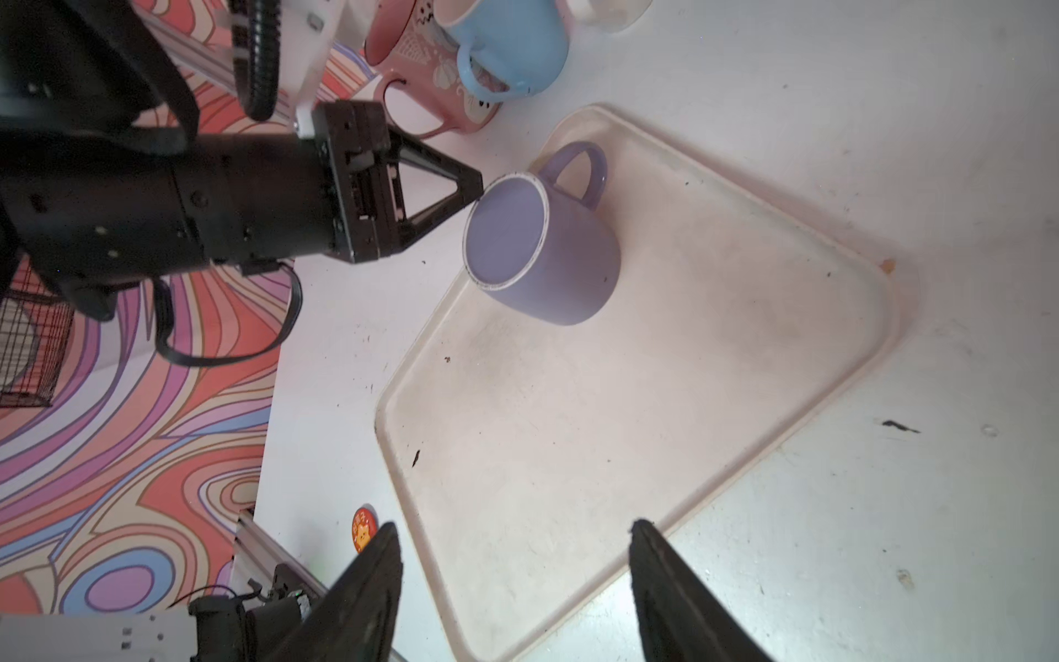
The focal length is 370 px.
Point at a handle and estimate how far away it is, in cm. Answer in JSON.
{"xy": [568, 153], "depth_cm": 31.0}
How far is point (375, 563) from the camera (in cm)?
7.8
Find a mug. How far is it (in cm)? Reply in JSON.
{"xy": [542, 254], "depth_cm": 21.8}
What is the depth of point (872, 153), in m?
0.195
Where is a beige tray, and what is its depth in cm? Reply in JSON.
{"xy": [568, 431], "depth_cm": 28.0}
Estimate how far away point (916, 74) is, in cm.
19.0
